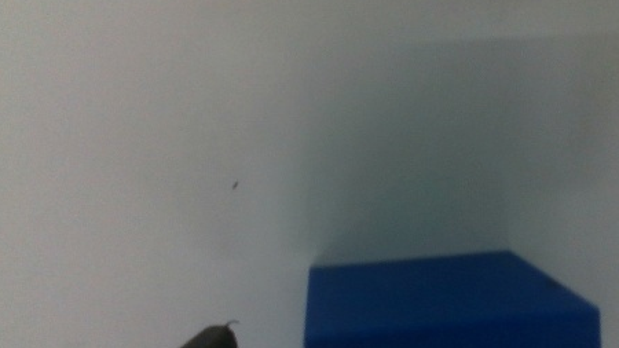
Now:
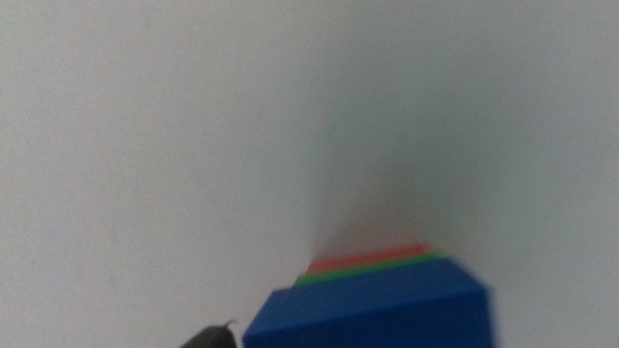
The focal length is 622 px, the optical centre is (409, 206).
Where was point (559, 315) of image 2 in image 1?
out of view
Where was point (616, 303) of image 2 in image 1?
out of view
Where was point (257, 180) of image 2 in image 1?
out of view
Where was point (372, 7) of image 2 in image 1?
out of view
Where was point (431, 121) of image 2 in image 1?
out of view
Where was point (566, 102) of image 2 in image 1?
out of view
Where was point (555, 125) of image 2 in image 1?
out of view
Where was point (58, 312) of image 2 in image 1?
out of view
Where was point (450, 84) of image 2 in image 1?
out of view
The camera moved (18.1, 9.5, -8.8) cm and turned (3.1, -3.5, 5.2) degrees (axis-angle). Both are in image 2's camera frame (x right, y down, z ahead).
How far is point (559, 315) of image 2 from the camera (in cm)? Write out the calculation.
Same point in image 1: out of view, so can't triangulate
Estimated depth ≈ 27.4 cm
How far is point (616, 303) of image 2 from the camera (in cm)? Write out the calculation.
Same point in image 1: out of view, so can't triangulate
Estimated depth ≈ 27.6 cm
